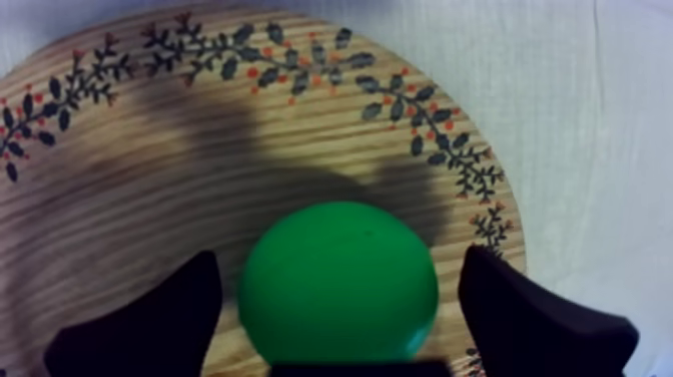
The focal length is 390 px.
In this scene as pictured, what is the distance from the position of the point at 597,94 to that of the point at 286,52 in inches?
7.41

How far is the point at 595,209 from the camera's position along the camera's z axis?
21.6 centimetres

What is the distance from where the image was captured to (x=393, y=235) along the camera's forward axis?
0.117 meters

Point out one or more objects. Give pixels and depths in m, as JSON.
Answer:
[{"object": "pear", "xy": [339, 282], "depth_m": 0.107}]

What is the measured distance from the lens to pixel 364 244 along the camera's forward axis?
0.112 metres

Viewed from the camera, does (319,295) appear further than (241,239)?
No

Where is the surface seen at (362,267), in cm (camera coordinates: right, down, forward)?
(0.7, 2.2, 10.9)

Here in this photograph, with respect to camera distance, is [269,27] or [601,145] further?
[601,145]

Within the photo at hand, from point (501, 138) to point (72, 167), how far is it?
19.7cm

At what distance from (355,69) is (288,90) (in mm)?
27

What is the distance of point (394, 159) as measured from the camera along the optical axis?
0.164m

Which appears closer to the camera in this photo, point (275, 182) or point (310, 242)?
point (310, 242)

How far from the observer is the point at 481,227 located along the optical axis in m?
0.185

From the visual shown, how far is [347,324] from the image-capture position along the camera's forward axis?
10.5cm

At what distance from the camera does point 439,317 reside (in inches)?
7.73

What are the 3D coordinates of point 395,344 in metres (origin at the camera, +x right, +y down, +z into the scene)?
(0.018, 0.046, 0.109)

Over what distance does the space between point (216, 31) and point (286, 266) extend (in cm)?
8.6

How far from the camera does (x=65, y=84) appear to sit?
11.5 cm
